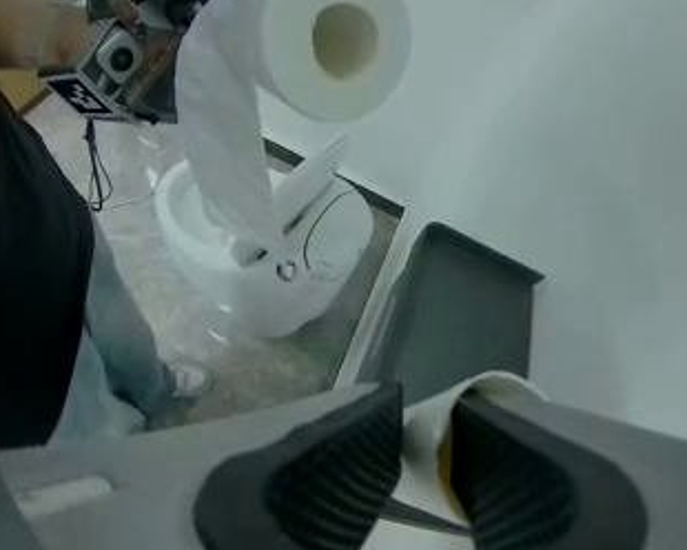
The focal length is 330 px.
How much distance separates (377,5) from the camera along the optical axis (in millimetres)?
127

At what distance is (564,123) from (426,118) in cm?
94.9

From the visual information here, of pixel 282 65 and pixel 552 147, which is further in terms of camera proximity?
pixel 552 147

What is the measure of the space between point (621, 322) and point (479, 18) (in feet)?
3.593

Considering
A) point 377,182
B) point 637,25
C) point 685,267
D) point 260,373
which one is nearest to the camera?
point 685,267

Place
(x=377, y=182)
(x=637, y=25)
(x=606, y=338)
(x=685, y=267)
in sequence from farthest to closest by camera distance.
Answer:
(x=377, y=182)
(x=637, y=25)
(x=606, y=338)
(x=685, y=267)

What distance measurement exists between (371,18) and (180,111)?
0.154 m

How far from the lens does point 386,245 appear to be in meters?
1.248

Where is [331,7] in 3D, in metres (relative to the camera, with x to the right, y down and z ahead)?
(-0.011, -0.119, 0.125)

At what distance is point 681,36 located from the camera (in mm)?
129

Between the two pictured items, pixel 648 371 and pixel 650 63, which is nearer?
pixel 648 371

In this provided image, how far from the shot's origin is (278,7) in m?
0.117

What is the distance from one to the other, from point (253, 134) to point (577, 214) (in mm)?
241

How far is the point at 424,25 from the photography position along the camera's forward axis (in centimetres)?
90.1

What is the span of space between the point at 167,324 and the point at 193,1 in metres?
1.182

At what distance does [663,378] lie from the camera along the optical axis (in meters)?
0.105

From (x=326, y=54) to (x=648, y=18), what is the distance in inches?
12.38

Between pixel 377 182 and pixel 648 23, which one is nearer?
pixel 648 23

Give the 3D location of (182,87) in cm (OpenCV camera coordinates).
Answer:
(-11.3, -12.0, 20.0)

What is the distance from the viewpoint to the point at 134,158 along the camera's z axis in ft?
4.194

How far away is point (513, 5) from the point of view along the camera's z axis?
0.724 metres

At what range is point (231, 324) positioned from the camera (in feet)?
3.864

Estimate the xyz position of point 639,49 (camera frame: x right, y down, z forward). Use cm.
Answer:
(25.6, -19.7, 18.0)
